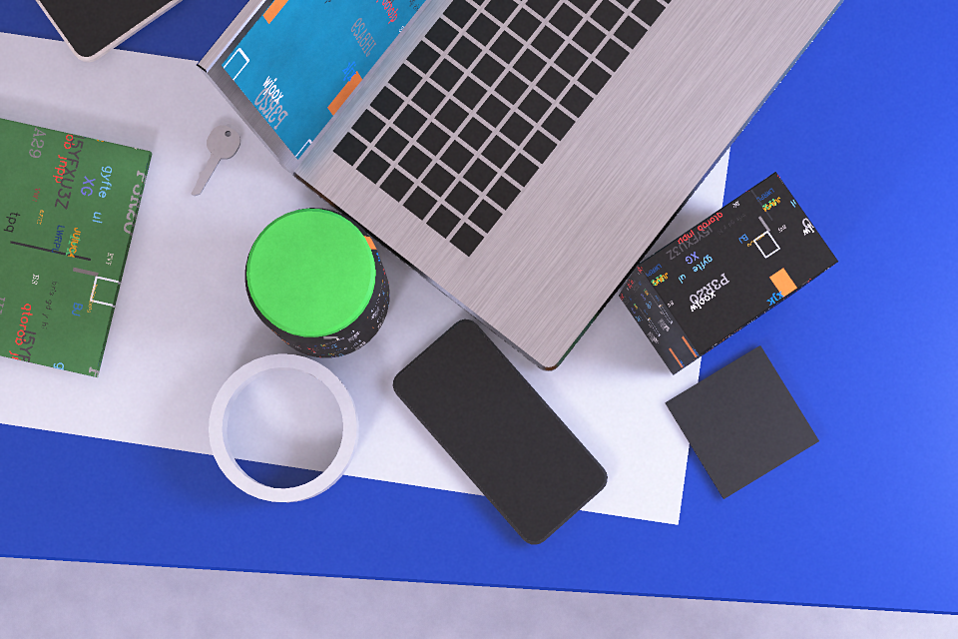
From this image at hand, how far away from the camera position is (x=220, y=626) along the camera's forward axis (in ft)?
6.257

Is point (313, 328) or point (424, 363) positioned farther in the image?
point (424, 363)

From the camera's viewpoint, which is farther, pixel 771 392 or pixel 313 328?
pixel 771 392

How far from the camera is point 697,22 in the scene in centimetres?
126.9

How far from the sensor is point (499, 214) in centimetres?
125.5

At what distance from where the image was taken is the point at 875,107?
127.7cm

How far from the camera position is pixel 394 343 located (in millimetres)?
1260

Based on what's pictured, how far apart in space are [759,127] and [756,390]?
172mm

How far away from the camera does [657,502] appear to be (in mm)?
1250

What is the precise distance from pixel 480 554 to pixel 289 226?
256 millimetres

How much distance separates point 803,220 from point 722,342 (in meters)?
0.170

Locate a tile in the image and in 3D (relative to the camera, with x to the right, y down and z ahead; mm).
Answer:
(741, 421), at (168, 65, 1252)

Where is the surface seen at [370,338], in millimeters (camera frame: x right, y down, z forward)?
(-69, 12, 1250)

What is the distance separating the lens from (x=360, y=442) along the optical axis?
1254 mm

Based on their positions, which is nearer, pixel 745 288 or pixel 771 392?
pixel 745 288

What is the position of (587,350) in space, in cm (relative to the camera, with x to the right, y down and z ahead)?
(6.9, 2.0, 125.9)

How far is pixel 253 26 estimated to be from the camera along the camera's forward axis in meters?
1.083

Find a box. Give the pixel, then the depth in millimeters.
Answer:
[725,273], 1107 millimeters

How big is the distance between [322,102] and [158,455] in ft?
0.815
